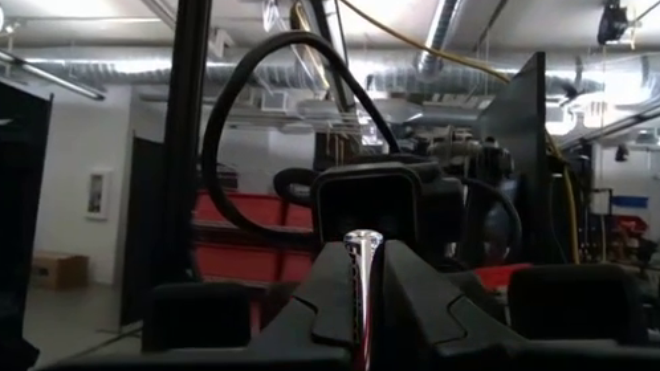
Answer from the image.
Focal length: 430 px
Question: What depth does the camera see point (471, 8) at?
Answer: 369 centimetres

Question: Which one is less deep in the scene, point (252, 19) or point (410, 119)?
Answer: point (252, 19)

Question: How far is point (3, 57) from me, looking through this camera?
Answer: 426 centimetres

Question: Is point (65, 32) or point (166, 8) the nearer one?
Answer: point (166, 8)

